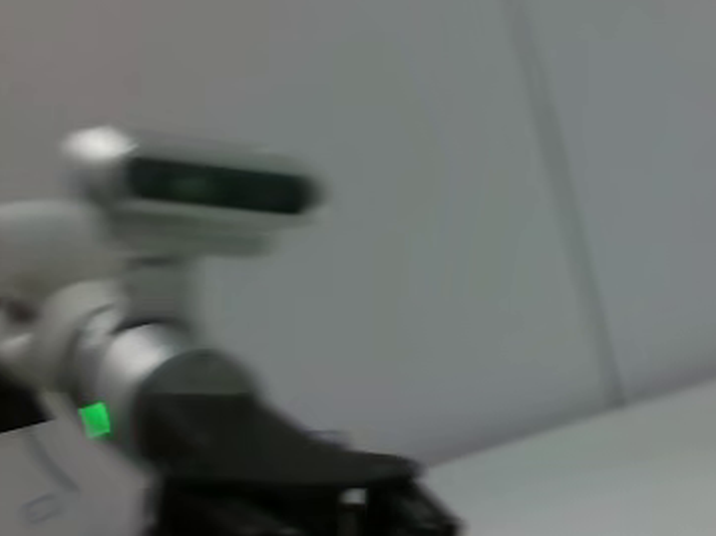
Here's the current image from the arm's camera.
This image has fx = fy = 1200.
I wonder if the spot at [170, 383] is further away from the camera than the spot at [342, 140].
=> nope
Work out how far the spot at [627, 503] is from the camera's viewpoint. No need to be exact.
=> around 27 in
what depth is the spot at [709, 58] at
No need to be exact.
=> around 35 in
Could you check which is nearer to the camera, the spot at [356, 224] or the spot at [198, 451]?
=> the spot at [198, 451]
Estimate depth: the spot at [457, 190]. No need to be exact.
=> around 34 in
